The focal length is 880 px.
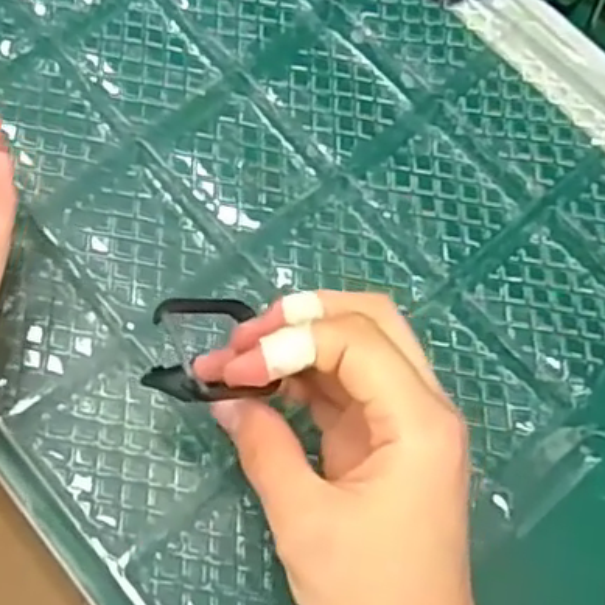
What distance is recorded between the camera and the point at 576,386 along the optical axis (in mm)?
373

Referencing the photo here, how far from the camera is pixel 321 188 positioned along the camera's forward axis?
1.298ft

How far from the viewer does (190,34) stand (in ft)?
1.364

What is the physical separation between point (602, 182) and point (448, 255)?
0.080 metres

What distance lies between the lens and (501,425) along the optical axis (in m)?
0.369

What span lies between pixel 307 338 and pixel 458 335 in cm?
11.9

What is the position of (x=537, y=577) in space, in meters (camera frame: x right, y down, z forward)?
(0.089, 0.104, 0.352)

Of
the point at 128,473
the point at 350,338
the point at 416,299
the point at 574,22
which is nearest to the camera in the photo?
the point at 350,338

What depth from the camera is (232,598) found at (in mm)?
335

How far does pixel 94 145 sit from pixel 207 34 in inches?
3.14

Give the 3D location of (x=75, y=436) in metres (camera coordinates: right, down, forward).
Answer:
(-0.090, 0.052, 0.349)

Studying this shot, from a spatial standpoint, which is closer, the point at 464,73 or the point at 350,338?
the point at 350,338

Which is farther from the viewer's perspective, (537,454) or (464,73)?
(464,73)

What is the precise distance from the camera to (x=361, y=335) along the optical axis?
275mm

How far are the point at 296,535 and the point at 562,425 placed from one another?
0.484 feet

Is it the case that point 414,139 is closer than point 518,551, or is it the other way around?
point 518,551

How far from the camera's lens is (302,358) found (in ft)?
0.918

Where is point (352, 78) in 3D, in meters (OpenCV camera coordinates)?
(0.023, -0.107, 0.415)

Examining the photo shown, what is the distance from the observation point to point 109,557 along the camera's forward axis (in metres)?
0.334

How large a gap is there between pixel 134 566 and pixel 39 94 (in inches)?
8.38

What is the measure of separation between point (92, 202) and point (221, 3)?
12.2 centimetres

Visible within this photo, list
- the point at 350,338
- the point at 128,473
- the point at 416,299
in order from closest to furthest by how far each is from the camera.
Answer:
the point at 350,338 → the point at 128,473 → the point at 416,299

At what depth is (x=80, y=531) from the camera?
336mm
